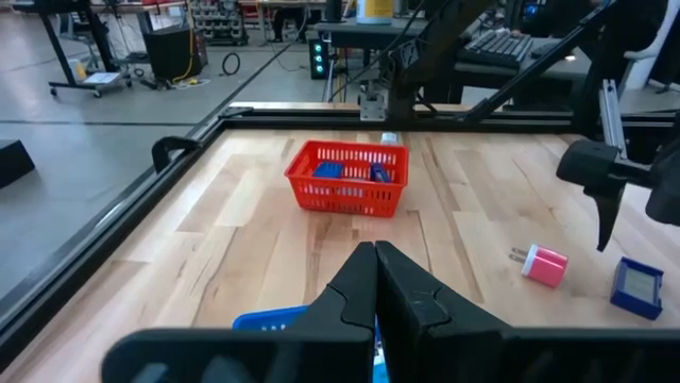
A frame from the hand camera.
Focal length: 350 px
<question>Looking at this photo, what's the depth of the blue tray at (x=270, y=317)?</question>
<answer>25.0 cm</answer>
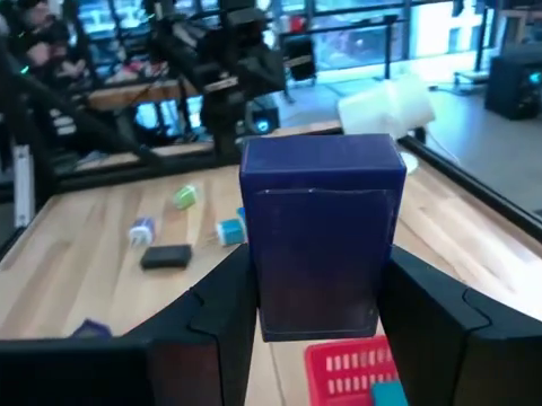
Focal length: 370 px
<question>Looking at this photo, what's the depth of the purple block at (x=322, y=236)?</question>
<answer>8.7 cm</answer>
